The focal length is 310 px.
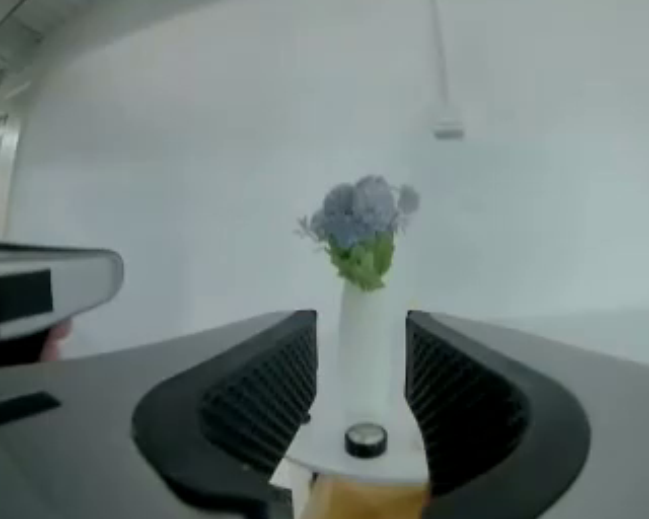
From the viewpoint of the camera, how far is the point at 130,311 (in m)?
1.309

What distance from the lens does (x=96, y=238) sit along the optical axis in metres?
1.390

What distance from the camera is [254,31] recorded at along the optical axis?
1.034 metres

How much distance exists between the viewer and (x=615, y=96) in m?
0.622

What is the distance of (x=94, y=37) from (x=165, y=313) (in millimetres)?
1885

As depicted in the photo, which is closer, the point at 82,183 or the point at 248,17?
the point at 248,17

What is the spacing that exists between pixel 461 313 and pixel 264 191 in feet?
2.427

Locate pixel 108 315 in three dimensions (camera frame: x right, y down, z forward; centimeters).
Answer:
(-101.2, 31.4, 137.2)

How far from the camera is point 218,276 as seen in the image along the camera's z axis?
1.128 m

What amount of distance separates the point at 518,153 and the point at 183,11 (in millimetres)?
1697

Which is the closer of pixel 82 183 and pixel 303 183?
pixel 303 183

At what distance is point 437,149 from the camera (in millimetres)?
839

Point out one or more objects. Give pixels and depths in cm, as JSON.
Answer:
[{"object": "white vase", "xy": [362, 339], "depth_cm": 43.4}]

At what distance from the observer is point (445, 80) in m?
0.807

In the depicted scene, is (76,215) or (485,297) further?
(76,215)

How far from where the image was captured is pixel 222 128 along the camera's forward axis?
1097 mm

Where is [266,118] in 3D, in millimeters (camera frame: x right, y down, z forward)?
(-222, -500, 1029)

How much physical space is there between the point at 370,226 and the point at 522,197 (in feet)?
2.180
